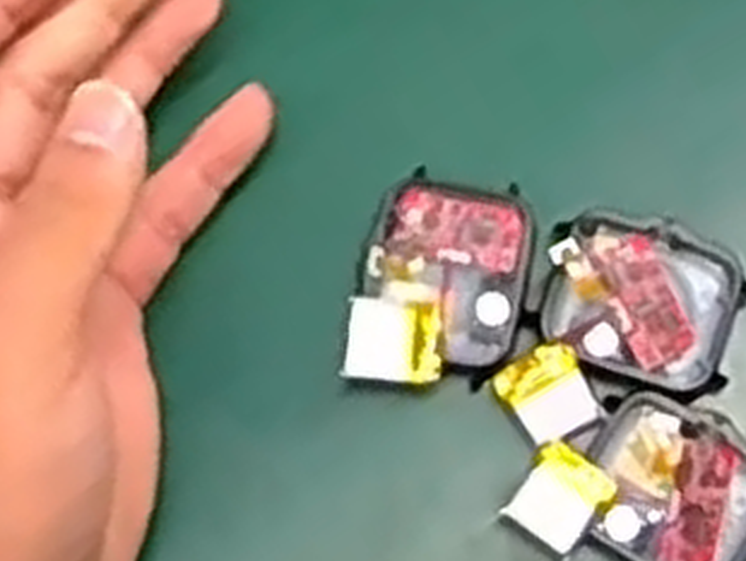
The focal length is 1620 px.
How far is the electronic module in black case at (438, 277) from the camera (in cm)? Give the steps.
Endpoints: (418, 169), (418, 385)
Real span ≈ 5.0 cm
Span in the image = 385 − 169 = 216 px
Depth = focal length × real span / span in the image = 1620 × 5.0 / 216 = 37.5 cm
